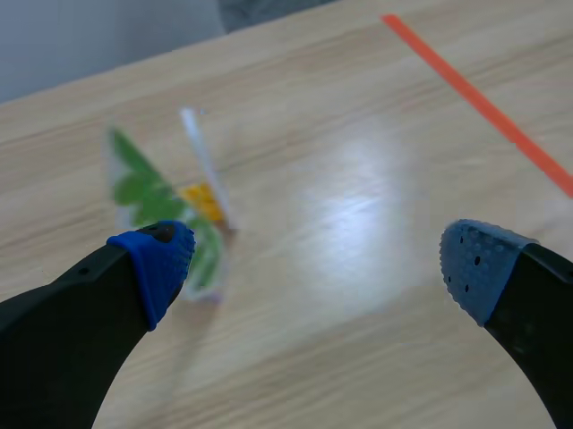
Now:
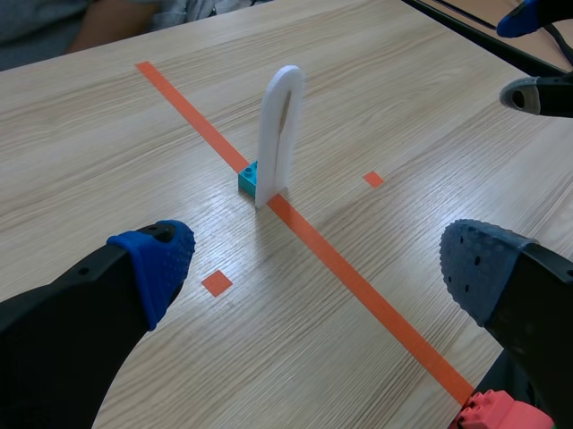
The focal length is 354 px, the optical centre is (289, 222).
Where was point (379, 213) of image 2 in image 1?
out of view
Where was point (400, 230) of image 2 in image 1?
out of view
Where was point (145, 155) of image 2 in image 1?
[400, 106]
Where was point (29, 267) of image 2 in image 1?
[304, 199]
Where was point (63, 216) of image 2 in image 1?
[329, 157]
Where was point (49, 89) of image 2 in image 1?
[305, 40]
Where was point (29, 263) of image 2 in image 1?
[304, 195]
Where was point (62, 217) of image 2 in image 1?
[328, 157]
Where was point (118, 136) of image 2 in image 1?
[372, 86]
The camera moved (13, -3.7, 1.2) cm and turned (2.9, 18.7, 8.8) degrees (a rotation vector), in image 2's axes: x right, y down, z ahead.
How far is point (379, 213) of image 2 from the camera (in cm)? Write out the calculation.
Match in image 1: out of view, so can't triangulate
Depth ≈ 37.9 cm
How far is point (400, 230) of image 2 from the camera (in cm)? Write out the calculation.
Match in image 1: out of view, so can't triangulate
Depth ≈ 37.0 cm
